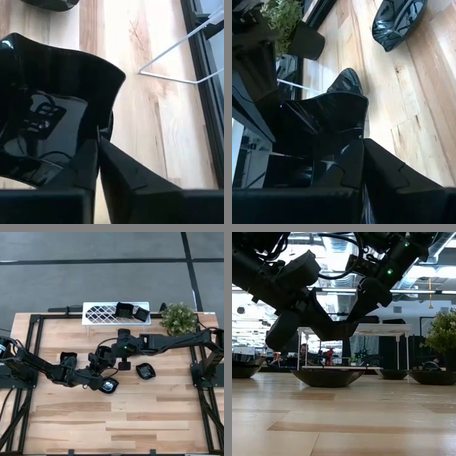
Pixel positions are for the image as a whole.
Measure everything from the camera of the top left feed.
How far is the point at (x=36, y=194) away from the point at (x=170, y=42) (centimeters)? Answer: 40.7 cm
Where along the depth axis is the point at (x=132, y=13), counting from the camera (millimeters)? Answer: 370 mm
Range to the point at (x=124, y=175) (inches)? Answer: 2.7 in
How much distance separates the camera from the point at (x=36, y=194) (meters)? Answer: 0.033 m
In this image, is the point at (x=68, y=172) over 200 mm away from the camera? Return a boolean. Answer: False
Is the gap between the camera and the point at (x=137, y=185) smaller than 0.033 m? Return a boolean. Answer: False
